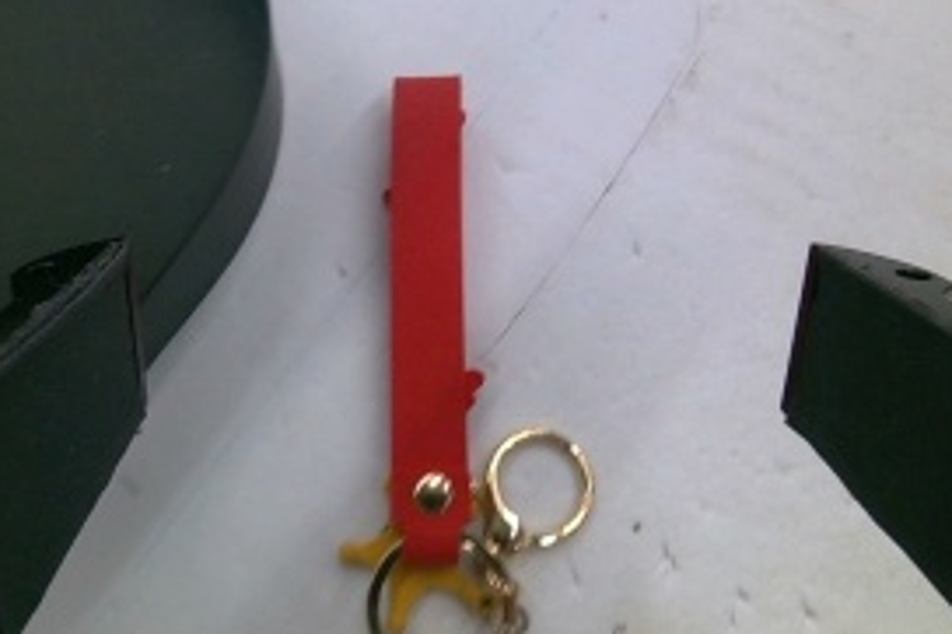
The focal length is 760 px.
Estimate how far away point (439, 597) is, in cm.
15.7
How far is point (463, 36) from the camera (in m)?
0.200
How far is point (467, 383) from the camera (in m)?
0.164
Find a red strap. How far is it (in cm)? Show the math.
Pixel: (435, 387)
Opposite edges: (434, 78), (434, 562)
Span in pixels = 562 - 78 = 484 px
True span ≈ 10.7 cm
Distance from the camera = focal length · true span / span in pixels = 760 · 10.7 / 484 = 16.8 cm
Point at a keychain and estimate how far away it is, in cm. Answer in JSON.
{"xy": [428, 555], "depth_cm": 15.2}
